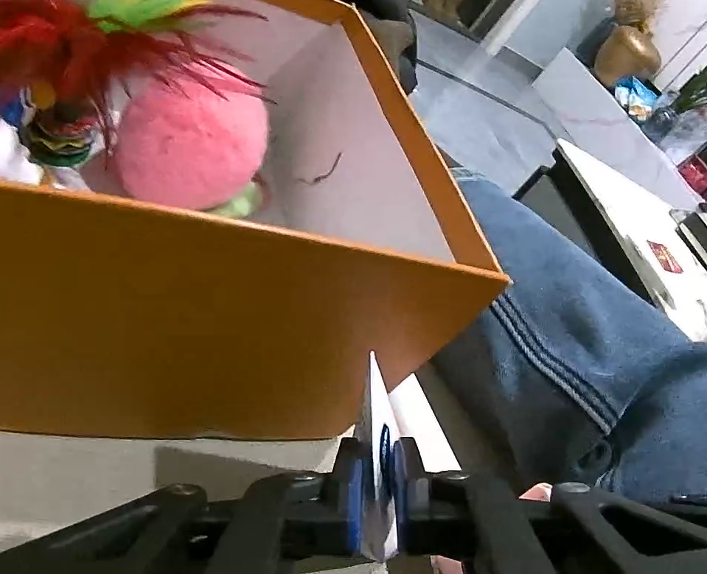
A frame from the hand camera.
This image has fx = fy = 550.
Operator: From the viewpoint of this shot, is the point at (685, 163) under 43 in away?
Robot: Nope
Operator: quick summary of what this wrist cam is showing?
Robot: A gripper holds something thin and white in front of an open orange box with colorful toys inside, with someone's denim-clad leg to the right and a tiled floor behind.
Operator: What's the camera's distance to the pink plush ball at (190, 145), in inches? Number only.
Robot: 9.4
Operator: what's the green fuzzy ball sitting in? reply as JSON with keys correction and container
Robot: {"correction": "the fuzzy ball is pink, not green", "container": "open box"}
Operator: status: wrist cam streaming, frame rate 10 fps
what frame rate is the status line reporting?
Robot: It reports 10 fps.
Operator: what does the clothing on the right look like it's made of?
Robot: It looks like blue denim.
